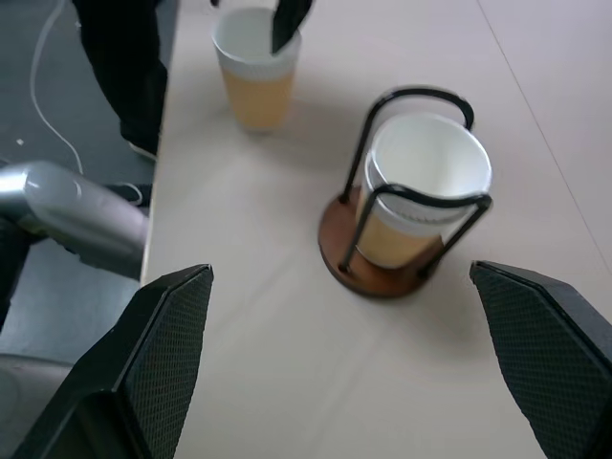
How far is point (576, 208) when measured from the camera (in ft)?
1.190

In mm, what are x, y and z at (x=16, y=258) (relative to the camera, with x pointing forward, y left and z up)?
(386, 296, -31)

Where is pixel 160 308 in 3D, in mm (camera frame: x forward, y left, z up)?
(72, 27, -15)

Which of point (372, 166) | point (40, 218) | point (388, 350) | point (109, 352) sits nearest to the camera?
point (109, 352)

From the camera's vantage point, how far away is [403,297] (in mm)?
306

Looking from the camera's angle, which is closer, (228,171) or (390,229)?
(390,229)

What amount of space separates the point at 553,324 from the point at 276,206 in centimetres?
27.9

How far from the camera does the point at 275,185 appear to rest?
34.9 centimetres

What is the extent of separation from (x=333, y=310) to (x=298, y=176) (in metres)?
0.131

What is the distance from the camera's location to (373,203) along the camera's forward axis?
0.220m

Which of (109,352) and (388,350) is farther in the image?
(388,350)

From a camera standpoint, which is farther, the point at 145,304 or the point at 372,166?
the point at 372,166

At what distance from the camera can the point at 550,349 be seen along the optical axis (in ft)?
0.234

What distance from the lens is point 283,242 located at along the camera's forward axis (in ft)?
1.056

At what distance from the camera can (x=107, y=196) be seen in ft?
1.567

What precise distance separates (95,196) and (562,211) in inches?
20.14

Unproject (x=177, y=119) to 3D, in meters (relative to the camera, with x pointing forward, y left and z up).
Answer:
(0.373, 0.124, 0.109)

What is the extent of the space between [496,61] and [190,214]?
403mm

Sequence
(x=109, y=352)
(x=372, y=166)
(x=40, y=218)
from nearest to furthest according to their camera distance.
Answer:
(x=109, y=352), (x=372, y=166), (x=40, y=218)

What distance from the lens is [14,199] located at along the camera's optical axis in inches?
15.35

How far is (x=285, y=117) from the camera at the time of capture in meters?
0.387

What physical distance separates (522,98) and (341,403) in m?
0.387
